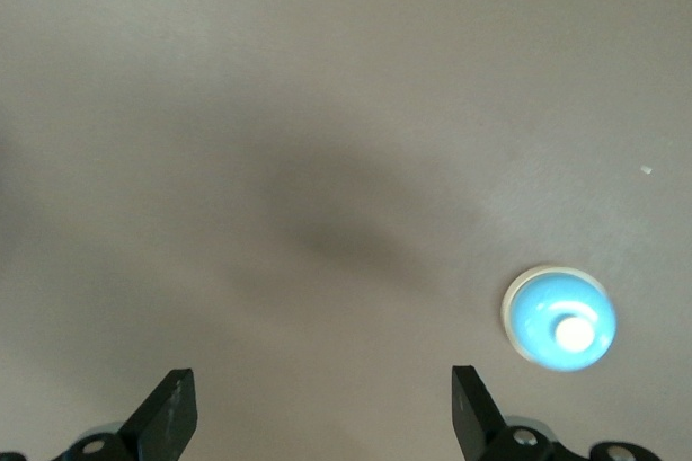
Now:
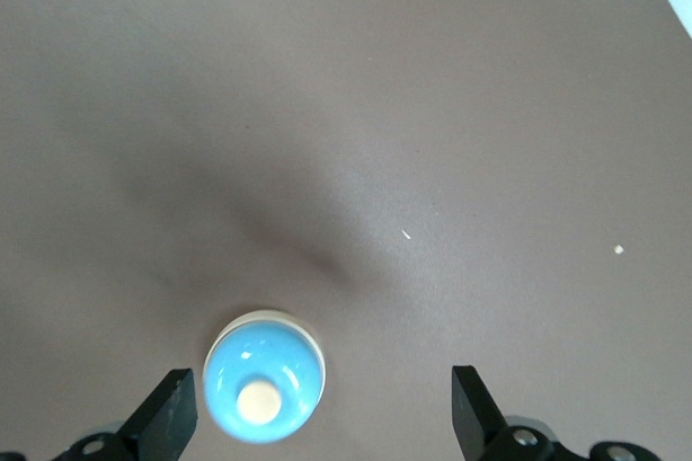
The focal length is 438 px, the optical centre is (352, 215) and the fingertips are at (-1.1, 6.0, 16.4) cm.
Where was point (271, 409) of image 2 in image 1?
[585, 337]
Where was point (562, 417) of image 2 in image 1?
out of view
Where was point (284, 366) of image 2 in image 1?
[580, 302]
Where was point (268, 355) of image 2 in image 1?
[563, 297]
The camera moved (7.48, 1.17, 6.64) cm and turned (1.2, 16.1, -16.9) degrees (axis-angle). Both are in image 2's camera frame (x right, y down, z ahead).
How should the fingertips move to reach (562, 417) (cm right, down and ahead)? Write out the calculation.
Same point in image 1: out of view, so can't triangulate
Depth ~ 25.2 cm
Right of the camera ~ 12.3 cm
Down from the camera ~ 11.8 cm
Offset = (right, down, depth) - fingertips = (12.3, 11.8, 25.2) - (-1.1, 6.0, 16.4) = (13.4, 5.8, 8.8) cm
Between the fingers? no
